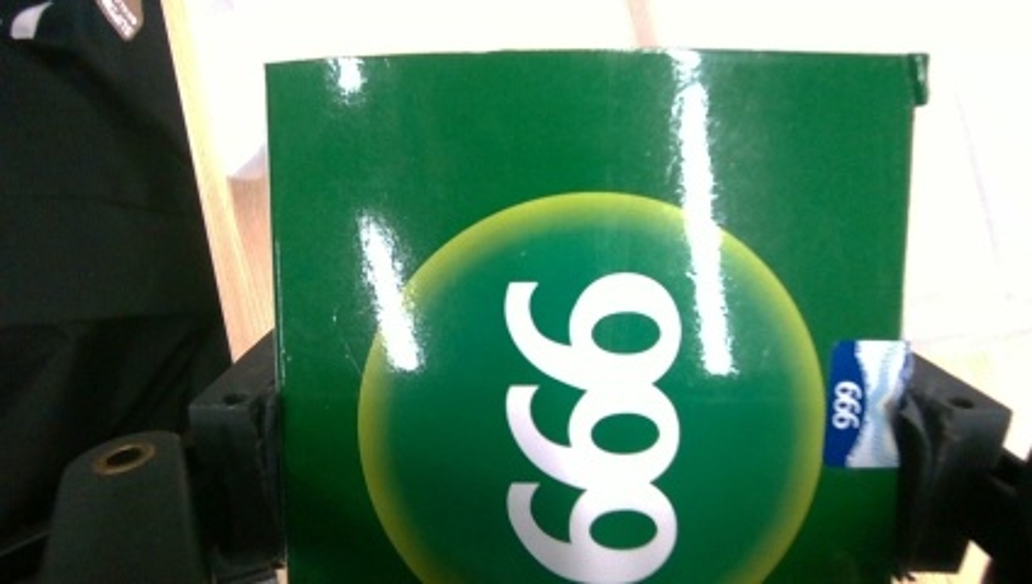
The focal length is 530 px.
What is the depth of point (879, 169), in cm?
6.3
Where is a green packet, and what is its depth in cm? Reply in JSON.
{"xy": [590, 229], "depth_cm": 6.3}
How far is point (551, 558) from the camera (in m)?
0.07
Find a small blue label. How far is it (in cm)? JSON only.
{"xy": [870, 378], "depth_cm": 6.6}
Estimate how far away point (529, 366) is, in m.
0.07
